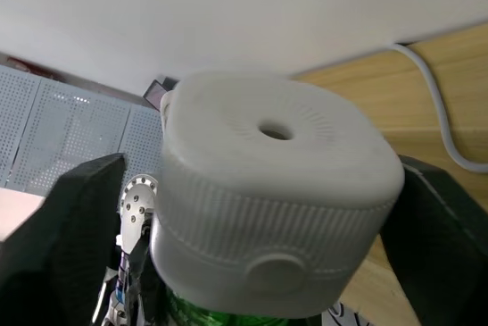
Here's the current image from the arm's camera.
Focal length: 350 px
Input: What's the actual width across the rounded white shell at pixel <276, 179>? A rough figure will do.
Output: roughly 5 cm
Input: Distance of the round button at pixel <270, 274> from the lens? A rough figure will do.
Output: Around 7 cm.
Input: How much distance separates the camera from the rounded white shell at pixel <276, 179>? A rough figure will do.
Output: 7 cm from the camera.
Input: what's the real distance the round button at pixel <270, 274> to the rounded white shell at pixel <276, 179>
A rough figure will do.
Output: That's roughly 2 cm.
